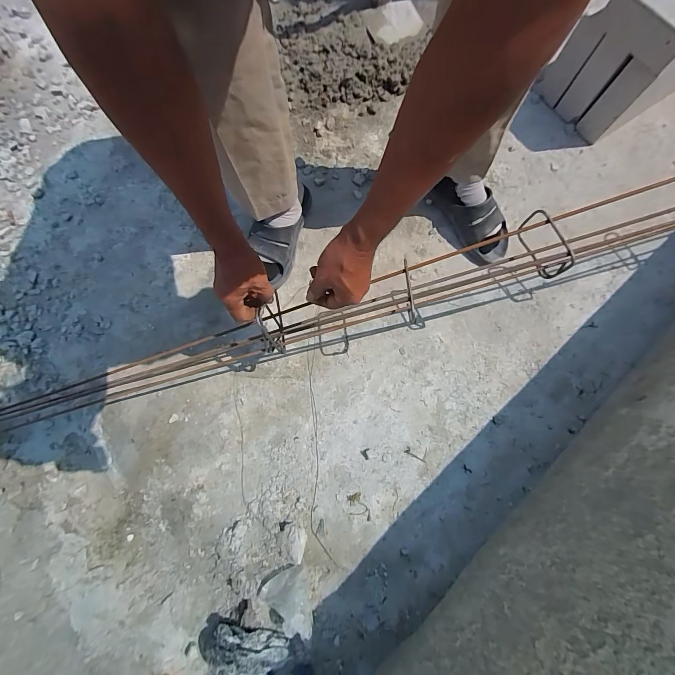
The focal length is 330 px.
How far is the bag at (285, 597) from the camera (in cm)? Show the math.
Edges: (291, 565), (290, 636)
Actual size ≈ 13.0 cm
Size in the image = sqrt((291 - 290)^2 + (636 - 565)^2) = 71 px
Distance from the camera = focal length * actual size / size in the image = 330 * 13.0 / 71 = 60.4 cm
